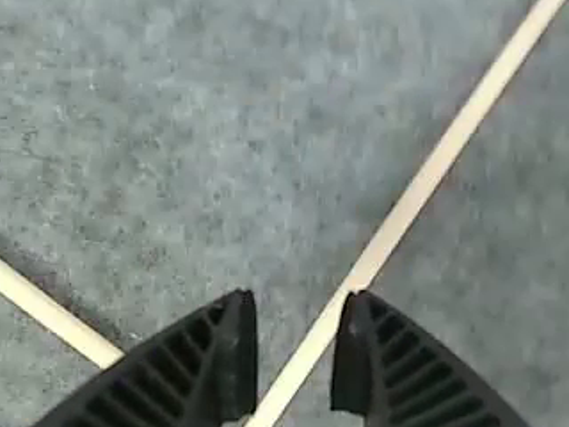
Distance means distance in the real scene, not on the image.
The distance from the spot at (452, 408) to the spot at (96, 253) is 117 mm.
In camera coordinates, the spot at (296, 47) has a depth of 206 mm.
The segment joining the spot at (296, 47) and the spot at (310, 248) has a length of 52 mm.
